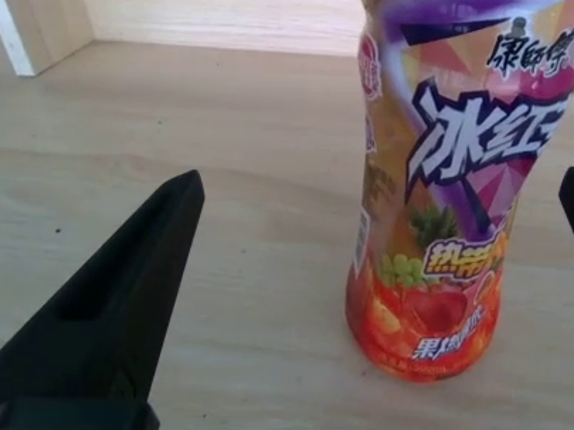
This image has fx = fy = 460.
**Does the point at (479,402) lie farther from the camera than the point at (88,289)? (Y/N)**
Y

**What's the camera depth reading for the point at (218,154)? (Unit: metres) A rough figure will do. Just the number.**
0.32

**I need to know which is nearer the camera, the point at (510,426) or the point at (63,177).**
point at (510,426)

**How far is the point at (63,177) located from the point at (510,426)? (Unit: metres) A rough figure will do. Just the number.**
0.28

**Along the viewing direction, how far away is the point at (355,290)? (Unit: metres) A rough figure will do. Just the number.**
0.18

